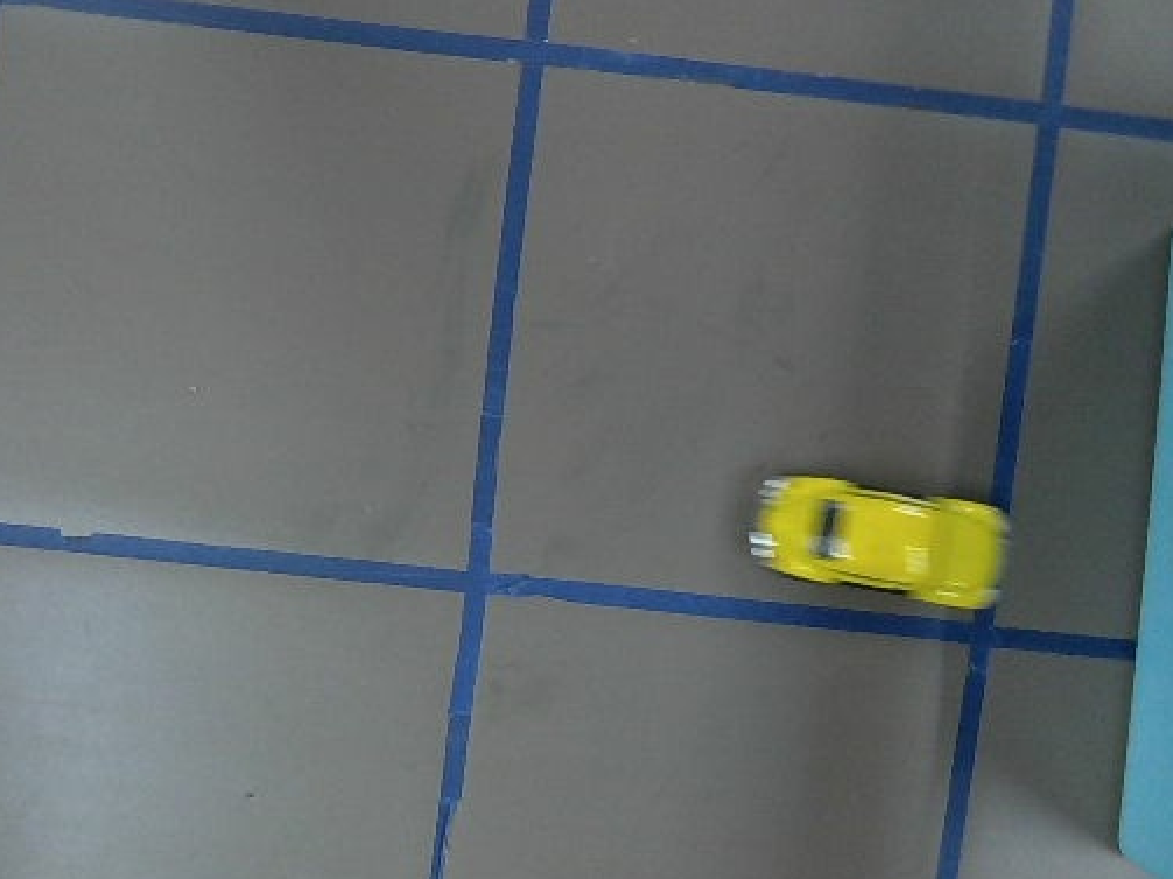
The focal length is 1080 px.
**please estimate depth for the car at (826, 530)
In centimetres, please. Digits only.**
48.6

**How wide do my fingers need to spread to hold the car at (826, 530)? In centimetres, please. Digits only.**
4.2

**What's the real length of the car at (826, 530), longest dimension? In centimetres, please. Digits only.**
10.5

